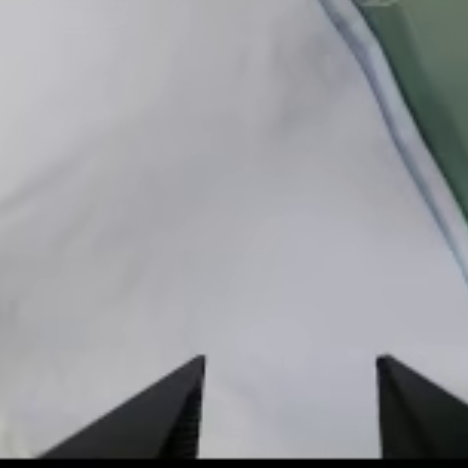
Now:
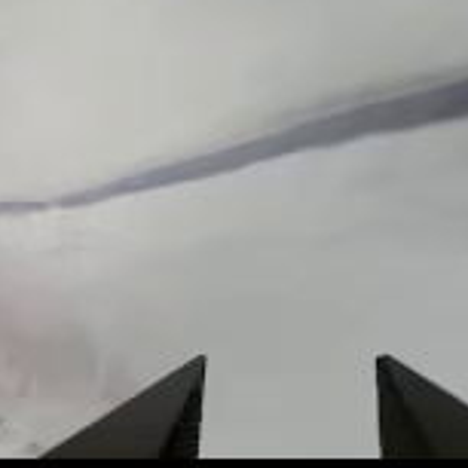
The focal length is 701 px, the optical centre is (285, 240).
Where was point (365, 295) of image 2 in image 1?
[206, 240]
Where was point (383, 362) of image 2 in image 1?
on the gripper
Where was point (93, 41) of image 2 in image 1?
out of view
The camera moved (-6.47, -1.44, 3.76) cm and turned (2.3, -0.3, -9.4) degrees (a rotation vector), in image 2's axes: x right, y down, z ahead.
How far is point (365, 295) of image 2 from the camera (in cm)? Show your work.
In image 1: (206, 240)
Lens distortion: small
Without the rotation = (206, 240) rotated by (-2.3, 0.3, 9.4) degrees = (208, 255)
Parallax in x = 208 − 365 = -157 px
Pixels from centre = 208 − 285 = -77 px
Depth = (focal length × move right − pixels from centre × move ahead) ÷ parallax = (701 × (-6.47) − (-77) × 3.76) ÷ (-157) = (-4535.47 − (-289.52)) ÷ (-157) = -4245.95 ÷ (-157) = 27.0 cm
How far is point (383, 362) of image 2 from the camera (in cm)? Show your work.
In image 1: it moves with the camera, so can't triangulate
Estimated depth ≈ 19.1 cm
